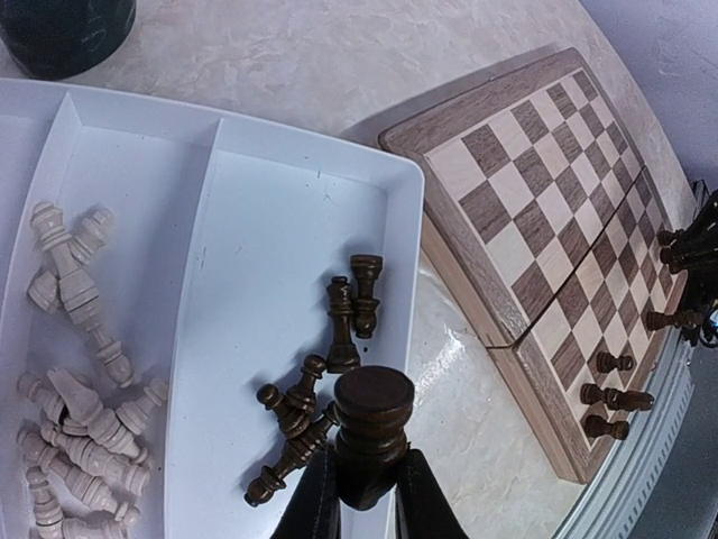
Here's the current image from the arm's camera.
Question: For this image, determine the depth of the board at 540,213.
Answer: 24.7 centimetres

Question: the point at 64,371 or the point at 454,312 nearer to camera
Answer: The point at 64,371

Question: closer to camera: the point at 322,484 or the point at 389,350?
Answer: The point at 322,484

Question: Looking at this photo, what's the depth of the point at 278,17?
Answer: 22.2 centimetres

